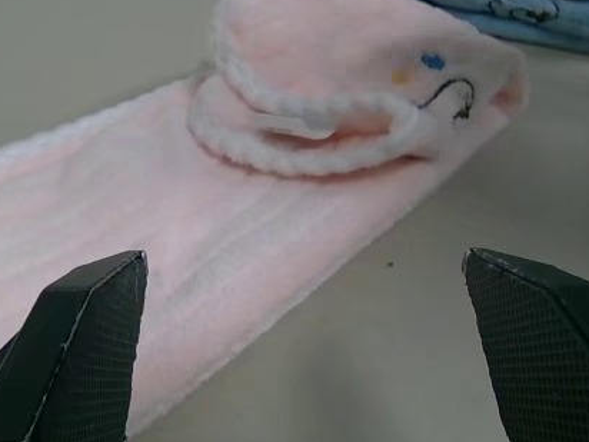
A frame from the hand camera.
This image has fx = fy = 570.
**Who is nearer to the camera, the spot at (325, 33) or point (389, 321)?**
point (389, 321)

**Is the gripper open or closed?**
It is open.

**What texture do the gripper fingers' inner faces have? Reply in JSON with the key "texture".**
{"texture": "fine ridged grid"}

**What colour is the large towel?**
The large towel is pale pink with a white edge.

